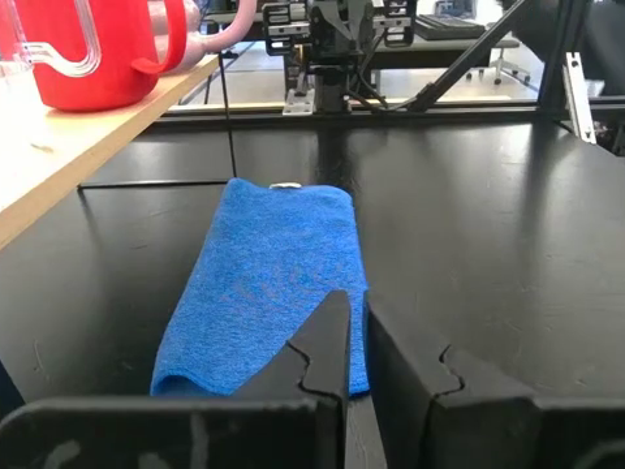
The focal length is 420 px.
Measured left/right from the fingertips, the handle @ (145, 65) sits 0.114m to the left.
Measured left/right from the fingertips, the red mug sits 0.105m to the left.
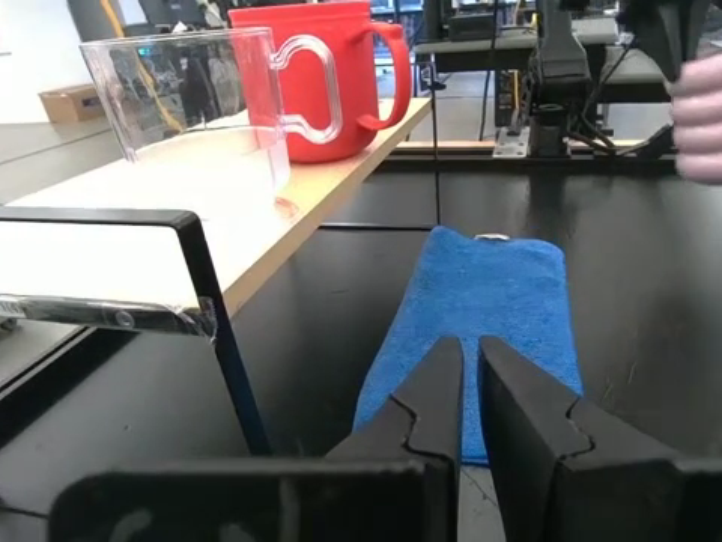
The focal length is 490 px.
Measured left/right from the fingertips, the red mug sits 0.061m to the left.
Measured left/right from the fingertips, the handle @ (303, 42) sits 0.062m to the left.
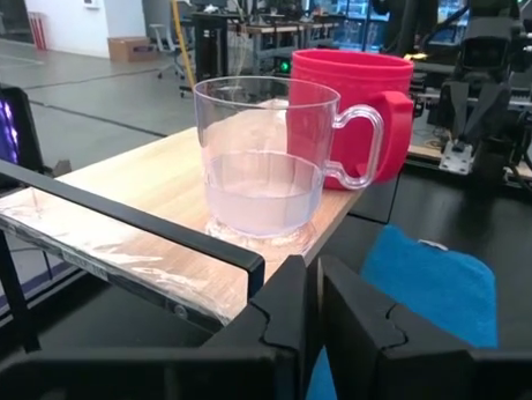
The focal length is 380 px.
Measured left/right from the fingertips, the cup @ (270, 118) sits 0.013m to the left.
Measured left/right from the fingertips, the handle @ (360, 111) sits 0.031m to the right.
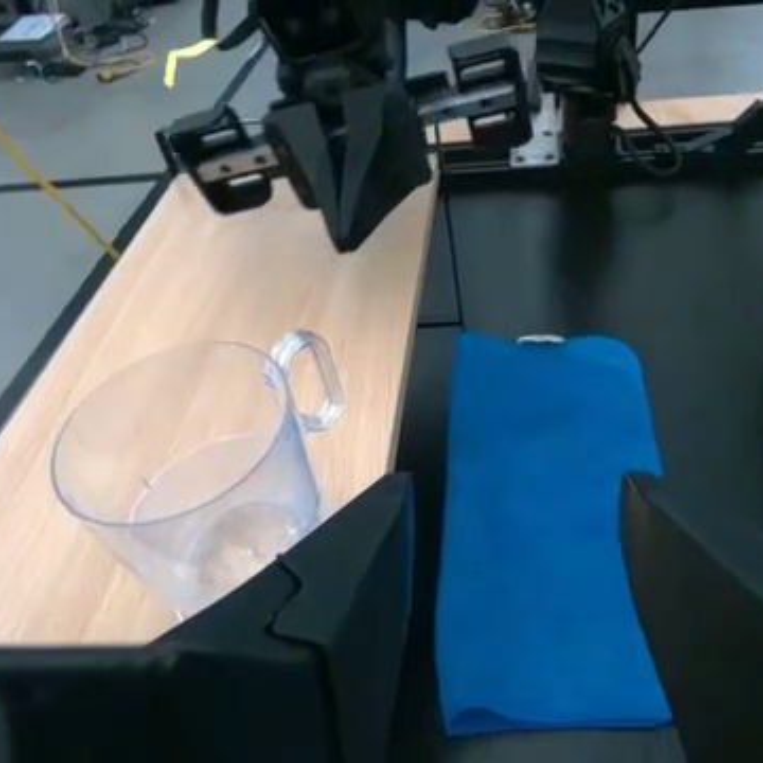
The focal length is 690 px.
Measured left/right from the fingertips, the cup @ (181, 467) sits 0.103m to the left.
